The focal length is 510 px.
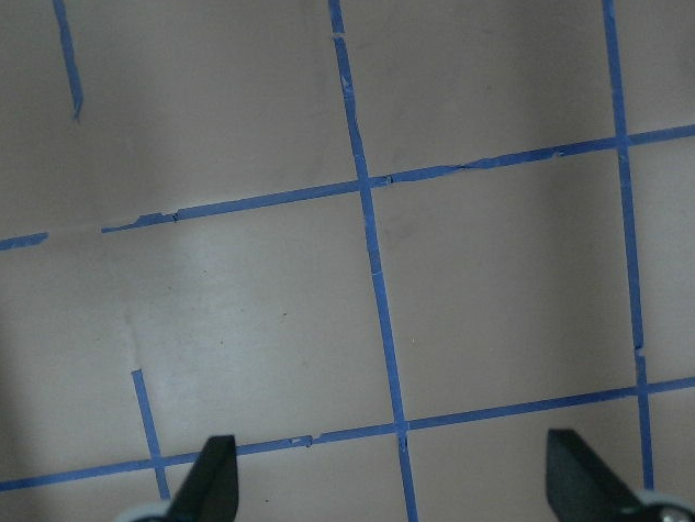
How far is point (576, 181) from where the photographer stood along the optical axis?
470 mm

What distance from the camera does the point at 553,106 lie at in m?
0.461

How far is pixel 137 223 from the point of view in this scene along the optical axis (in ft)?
1.582

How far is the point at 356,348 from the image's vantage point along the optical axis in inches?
19.52

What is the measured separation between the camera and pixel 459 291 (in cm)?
48.7

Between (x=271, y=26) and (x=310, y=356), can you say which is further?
(x=310, y=356)

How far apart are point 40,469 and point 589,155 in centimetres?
61.9

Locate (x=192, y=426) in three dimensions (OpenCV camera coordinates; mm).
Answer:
(-154, 165, 509)

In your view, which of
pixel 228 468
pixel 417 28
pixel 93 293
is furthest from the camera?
pixel 93 293

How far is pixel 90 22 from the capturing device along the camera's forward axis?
45.8 cm

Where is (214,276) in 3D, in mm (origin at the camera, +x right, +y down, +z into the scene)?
(-127, 15, 488)

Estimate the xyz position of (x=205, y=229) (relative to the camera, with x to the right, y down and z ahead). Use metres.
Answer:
(-0.133, -0.030, 0.482)

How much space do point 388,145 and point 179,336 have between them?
0.270m

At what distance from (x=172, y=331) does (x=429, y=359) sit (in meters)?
0.251

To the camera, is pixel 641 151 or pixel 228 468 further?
pixel 641 151

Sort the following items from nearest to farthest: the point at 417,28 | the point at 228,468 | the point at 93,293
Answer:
the point at 228,468 < the point at 417,28 < the point at 93,293

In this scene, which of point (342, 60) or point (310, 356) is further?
point (310, 356)

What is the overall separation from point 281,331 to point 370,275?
0.334ft

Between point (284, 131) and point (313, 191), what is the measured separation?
0.061m

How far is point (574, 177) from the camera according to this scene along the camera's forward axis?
470 mm

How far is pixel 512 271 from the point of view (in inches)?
19.02

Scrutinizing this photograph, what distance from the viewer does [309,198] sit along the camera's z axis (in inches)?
18.77

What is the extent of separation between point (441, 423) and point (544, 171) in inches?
10.26
